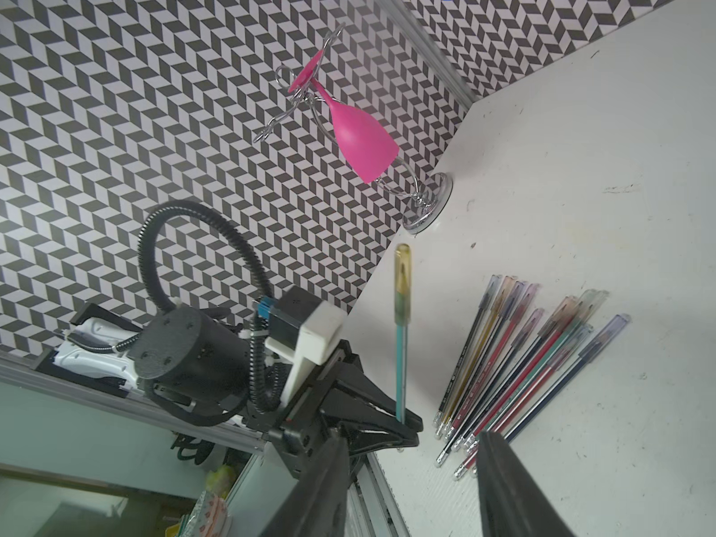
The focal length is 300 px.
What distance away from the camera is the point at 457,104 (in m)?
0.754

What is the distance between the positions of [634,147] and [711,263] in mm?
166

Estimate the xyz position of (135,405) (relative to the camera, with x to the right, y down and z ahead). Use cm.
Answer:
(-42.0, 24.7, 62.1)

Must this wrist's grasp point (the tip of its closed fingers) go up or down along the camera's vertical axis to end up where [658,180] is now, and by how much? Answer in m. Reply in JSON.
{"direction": "up", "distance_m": 0.135}

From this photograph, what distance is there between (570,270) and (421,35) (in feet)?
2.116

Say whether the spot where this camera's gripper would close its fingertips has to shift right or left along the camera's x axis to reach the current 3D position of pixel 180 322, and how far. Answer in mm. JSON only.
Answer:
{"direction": "left", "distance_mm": 146}

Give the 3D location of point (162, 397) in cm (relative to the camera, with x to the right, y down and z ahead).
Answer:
(-14.4, 9.1, 24.1)

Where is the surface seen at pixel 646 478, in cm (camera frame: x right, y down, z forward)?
(18.9, 12.9, 16.8)

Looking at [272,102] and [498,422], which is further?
[272,102]

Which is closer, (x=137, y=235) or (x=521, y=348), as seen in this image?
(x=521, y=348)

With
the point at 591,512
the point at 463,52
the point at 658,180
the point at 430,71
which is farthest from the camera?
the point at 430,71

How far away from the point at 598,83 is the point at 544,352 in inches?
15.41

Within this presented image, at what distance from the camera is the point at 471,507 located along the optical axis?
0.196 feet

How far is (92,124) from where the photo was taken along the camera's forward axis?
585 mm

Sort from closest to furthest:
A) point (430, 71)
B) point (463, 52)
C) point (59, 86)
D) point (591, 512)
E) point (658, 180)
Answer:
point (591, 512) → point (658, 180) → point (59, 86) → point (463, 52) → point (430, 71)

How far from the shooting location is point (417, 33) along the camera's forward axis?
0.689m

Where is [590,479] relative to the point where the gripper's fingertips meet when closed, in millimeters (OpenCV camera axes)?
(155, 88, 99)

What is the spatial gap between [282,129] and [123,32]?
271mm

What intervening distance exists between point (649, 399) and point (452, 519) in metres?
0.192

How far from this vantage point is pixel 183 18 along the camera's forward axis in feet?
1.957

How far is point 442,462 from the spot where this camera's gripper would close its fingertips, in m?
0.255

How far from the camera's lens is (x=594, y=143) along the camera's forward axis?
35.1 centimetres

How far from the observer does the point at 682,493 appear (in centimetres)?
15.2

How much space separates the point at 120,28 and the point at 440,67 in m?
0.615

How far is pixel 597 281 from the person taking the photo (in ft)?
0.851

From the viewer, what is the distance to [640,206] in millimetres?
261
